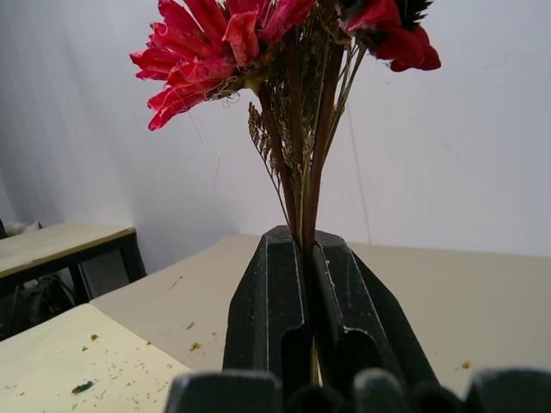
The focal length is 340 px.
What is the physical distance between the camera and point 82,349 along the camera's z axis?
492 mm

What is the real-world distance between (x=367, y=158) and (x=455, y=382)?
0.383 metres

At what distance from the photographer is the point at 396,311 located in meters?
0.064

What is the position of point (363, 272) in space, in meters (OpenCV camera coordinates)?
(0.019, 0.014, 0.071)

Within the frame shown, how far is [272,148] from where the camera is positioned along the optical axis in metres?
0.088

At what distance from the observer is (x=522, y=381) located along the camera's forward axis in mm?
42

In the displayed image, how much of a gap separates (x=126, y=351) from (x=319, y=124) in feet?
1.570

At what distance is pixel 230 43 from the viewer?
80mm

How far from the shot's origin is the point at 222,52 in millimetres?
85

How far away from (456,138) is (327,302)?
0.503 metres

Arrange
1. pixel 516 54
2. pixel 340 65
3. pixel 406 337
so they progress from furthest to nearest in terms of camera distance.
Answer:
pixel 516 54 > pixel 340 65 > pixel 406 337

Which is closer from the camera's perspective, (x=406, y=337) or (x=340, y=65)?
(x=406, y=337)

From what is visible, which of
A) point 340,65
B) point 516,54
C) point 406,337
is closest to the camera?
point 406,337

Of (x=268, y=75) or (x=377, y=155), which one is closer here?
(x=268, y=75)

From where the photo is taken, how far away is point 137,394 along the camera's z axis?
0.361m

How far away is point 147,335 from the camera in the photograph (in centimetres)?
48.7

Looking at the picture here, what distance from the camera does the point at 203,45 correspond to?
8.8 cm

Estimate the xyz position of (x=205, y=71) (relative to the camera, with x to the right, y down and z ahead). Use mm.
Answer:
(-17, -34, 85)

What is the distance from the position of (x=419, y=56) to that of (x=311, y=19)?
0.026 metres

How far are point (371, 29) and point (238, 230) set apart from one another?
0.823m

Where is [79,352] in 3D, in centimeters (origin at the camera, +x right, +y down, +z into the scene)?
(-27.8, 21.2, 48.8)

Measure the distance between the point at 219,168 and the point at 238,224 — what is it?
15.0 centimetres

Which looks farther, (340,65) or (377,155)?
(377,155)
